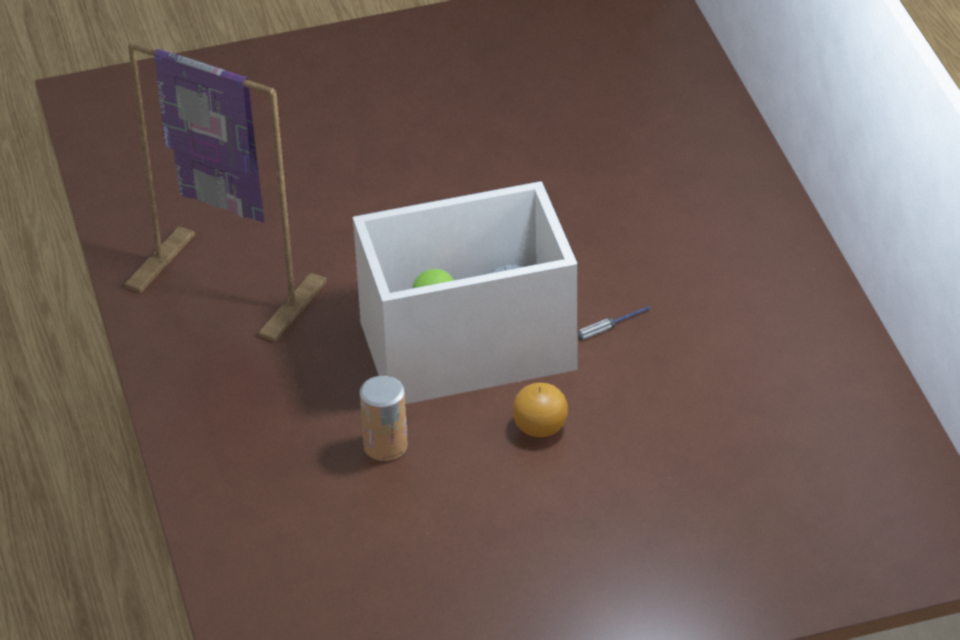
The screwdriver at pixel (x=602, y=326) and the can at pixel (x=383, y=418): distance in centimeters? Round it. 44
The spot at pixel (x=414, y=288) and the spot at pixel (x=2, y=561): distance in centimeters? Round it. 129
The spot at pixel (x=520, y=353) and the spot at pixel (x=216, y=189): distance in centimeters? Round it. 55
